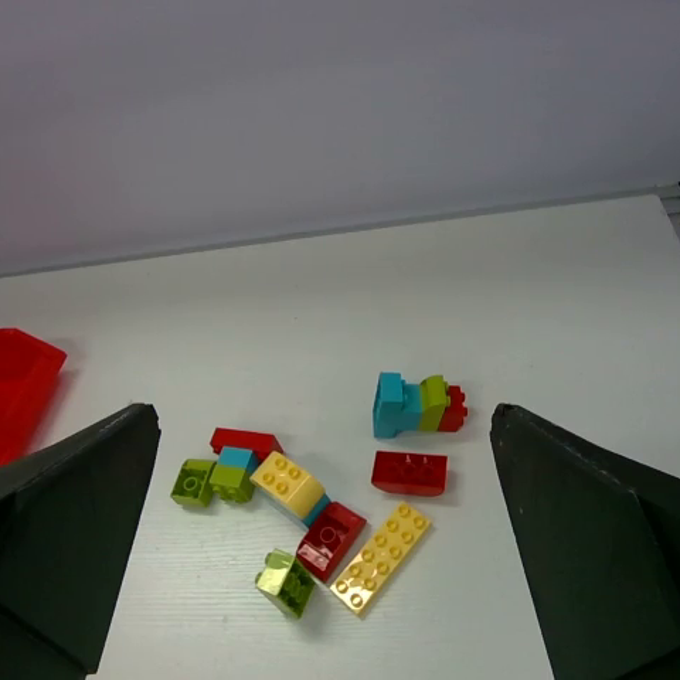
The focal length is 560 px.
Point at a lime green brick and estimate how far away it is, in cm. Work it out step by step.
Location: (191, 489)
Endpoints: (190, 504), (196, 459)
Size in the image = √((196 − 190)² + (504 − 459)²) = 45 px
Actual size ≈ 4.2 cm
Distance = focal length × actual size ÷ size in the image = 560 × 4.2 ÷ 45 = 52.3 cm
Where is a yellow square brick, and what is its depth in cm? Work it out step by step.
Location: (364, 577)
Endpoints: (344, 603), (415, 510)
Size in the image = √((415 − 344)² + (603 − 510)²) = 117 px
Actual size ≈ 9.4 cm
Distance = focal length × actual size ÷ size in the image = 560 × 9.4 ÷ 117 = 45.0 cm
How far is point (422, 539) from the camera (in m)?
0.461
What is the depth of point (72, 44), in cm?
61.9
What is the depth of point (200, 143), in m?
0.707
